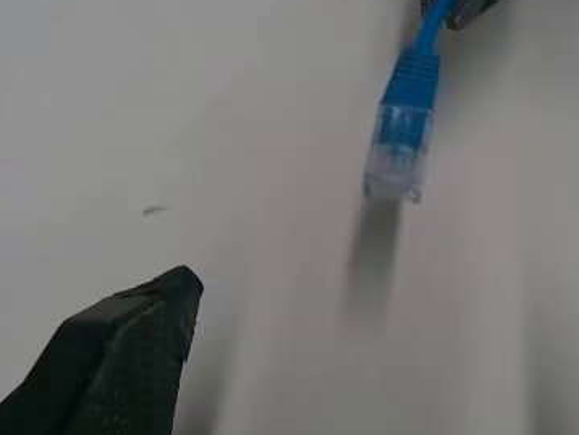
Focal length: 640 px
- point (154, 367) observed depth (inches): 3.4
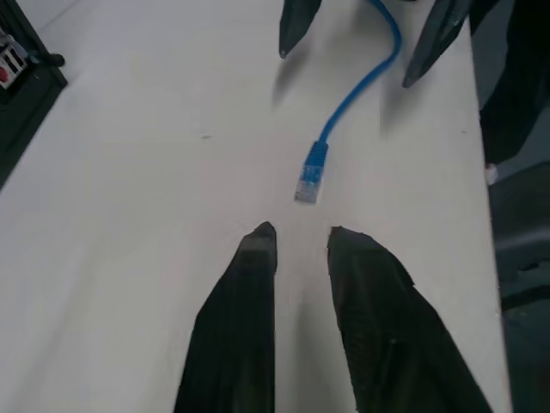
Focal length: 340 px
- point (297, 348) observed depth (inches): 5.1
